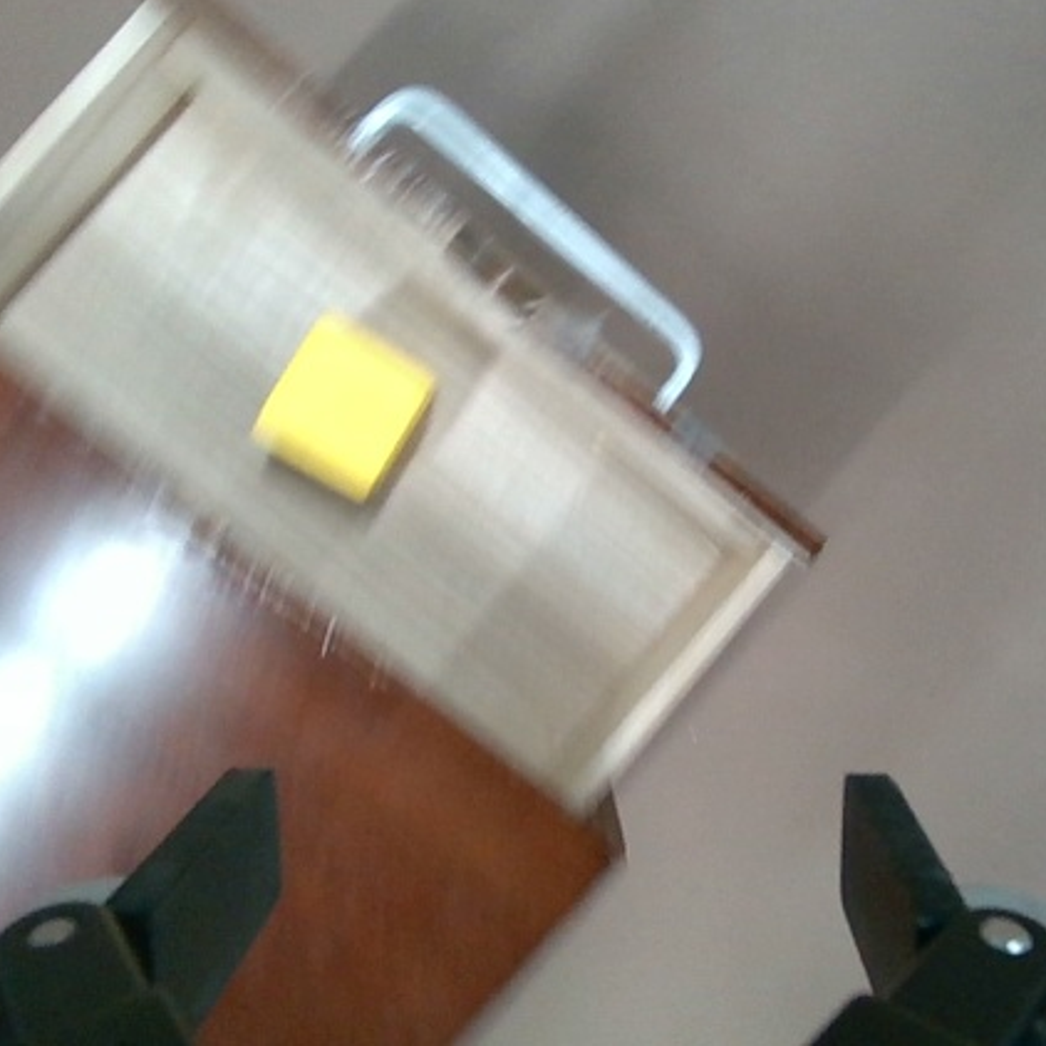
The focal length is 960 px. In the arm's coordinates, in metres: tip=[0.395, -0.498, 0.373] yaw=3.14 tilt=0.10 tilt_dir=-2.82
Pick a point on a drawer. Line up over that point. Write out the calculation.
Drawer: at (566, 576)
Spot straight below the gripper: (539, 568)
Gap right in the picture ≈ 0.012 m
Gap up in the picture ≈ -0.005 m
Picture right, in the arm's axes = (cos(yaw), sin(yaw)) = (cos(3.14), sin(3.14)) = (-1.000, 0.002)
Picture up, in the arm's axes = (-sin(yaw), cos(yaw)) = (-0.002, -1.000)
Move = gap right × picture right + gap up × picture up = 0.012 × (-1.000, 0.002) + (-0.005) × (-0.002, -1.000) = (-0.012, 0.005) m
Goal = tip + move = (0.395, -0.498) + (-0.012, 0.005) = (0.383, -0.493) m
Length of the move = √((-0.012)² + 0.005²) = 0.013 m
Already lined up (within 0.02 m)? 0.013 < 0.02, so yes
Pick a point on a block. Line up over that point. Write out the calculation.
Block: at (345, 410)
Spot straight below the gripper: (539, 568)
Gap right in the picture ≈ -0.073 m
Gap up in the picture ≈ 0.072 m
Picture right, in the arm's axes = (cos(yaw), sin(yaw)) = (cos(3.14), sin(3.14)) = (-1.000, 0.002)
Picture up, in the arm's axes = (-sin(yaw), cos(yaw)) = (-0.002, -1.000)
Move = gap right × picture right + gap up × picture up = -0.073 × (-1.000, 0.002) + 0.072 × (-0.002, -1.000) = (0.073, -0.072) m
Goal = tip + move = (0.395, -0.498) + (0.073, -0.072) = (0.468, -0.570) m
Length of the move = √(0.073² + (-0.072)²) = 0.103 m
Already lined up (within 0.02 m)? 0.103 ≥ 0.02, so no
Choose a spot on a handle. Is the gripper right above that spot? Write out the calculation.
Handle: at (566, 234)
Spot straight below the gripper: (539, 568)
Gap right in the picture ≈ 0.021 m
Gap up in the picture ≈ 0.168 m
Picture right, in the arm's axes = (cos(yaw), sin(yaw)) = (cos(3.14), sin(3.14)) = (-1.000, 0.002)
Picture up, in the arm's axes = (-sin(yaw), cos(yaw)) = (-0.002, -1.000)
Move = gap right × picture right + gap up × picture up = 0.021 × (-1.000, 0.002) + 0.168 × (-0.002, -1.000) = (-0.021, -0.168) m
Goal = tip + move = (0.395, -0.498) + (-0.021, -0.168) = (0.374, -0.666) m
Length of the move = √((-0.021)² + (-0.168)²) = 0.169 m
Lined up (within 0.02 m)? 0.169 ≥ 0.02, so no
